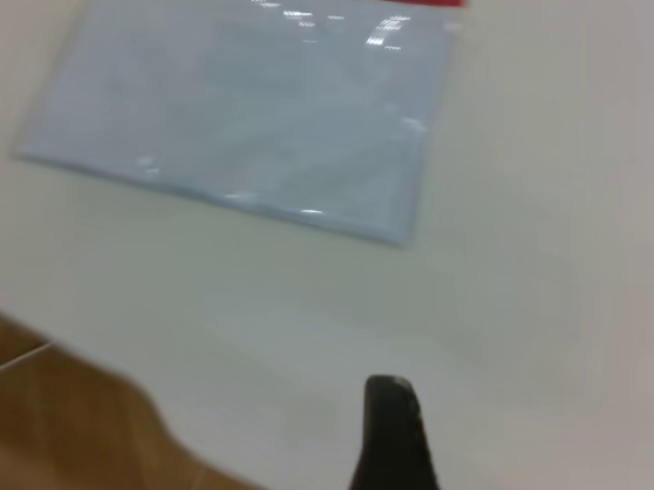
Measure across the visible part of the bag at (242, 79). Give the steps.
Real size ≈ 31.4 cm
Opposite edges: (68, 40), (431, 122)
Size in pixels = sqrt((431 - 68)^2 + (122 - 40)^2) = 372 px
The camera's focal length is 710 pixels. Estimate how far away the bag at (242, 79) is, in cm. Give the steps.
Depth = focal length * real size / size in pixels = 710 * 31.4 / 372 = 59.9 cm
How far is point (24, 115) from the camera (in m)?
0.58
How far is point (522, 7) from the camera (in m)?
0.64
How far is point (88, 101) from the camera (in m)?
0.59
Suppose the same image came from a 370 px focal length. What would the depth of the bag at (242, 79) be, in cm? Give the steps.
Depth = focal length * real size / size in pixels = 370 * 31.4 / 372 = 31.2 cm
